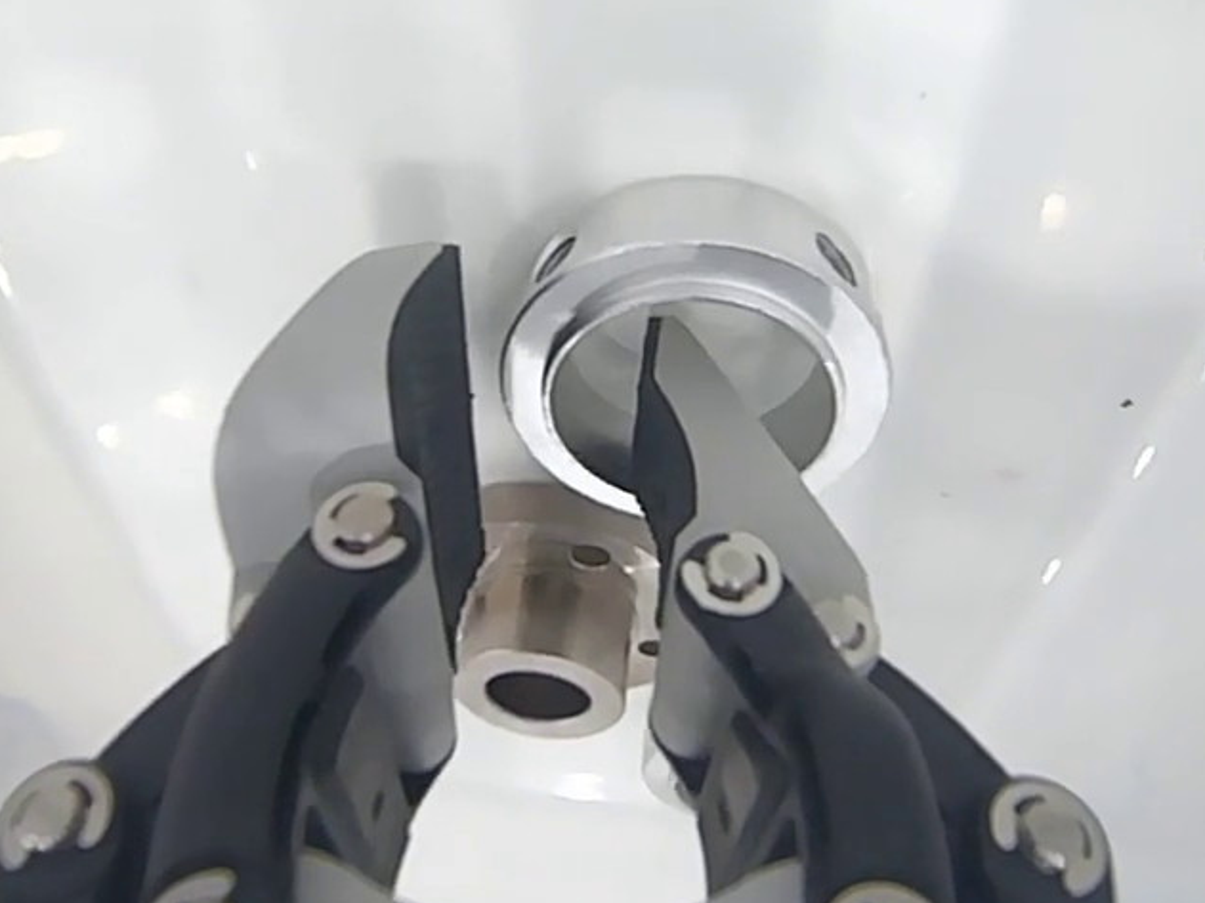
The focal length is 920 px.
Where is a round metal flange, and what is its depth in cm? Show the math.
Position in the image: (768, 279)
Endpoints: (503, 364), (876, 314)
Apparent size = sqrt((876 - 503)**2 + (364 - 314)**2) = 376 px
Actual size ~ 4.8 cm
Distance from the camera = focal length * actual size / apparent size = 920 * 4.8 / 376 = 11.7 cm
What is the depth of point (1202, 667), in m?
0.165
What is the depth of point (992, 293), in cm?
11.7
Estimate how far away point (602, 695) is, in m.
0.150
